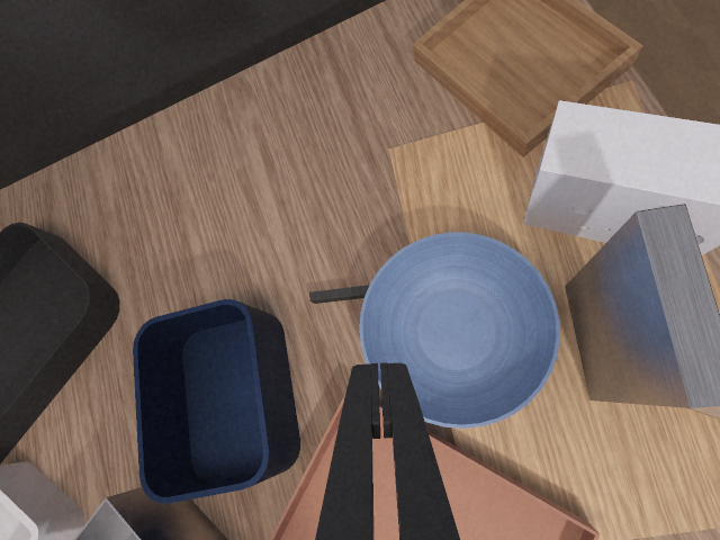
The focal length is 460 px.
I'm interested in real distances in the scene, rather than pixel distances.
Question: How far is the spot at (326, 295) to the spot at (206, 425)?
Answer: 18.4 centimeters

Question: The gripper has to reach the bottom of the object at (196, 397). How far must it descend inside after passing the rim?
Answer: 7.3 centimeters

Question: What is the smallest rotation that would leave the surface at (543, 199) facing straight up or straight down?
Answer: 90°

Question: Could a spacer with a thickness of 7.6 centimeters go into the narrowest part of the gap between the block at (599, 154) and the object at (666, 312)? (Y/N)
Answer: N

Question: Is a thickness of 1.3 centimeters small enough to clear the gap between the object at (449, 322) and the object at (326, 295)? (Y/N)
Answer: Y

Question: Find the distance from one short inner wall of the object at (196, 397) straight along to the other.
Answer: 15.3 centimeters

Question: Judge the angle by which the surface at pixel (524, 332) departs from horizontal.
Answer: 42°

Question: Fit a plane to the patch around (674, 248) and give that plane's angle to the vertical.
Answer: 90°

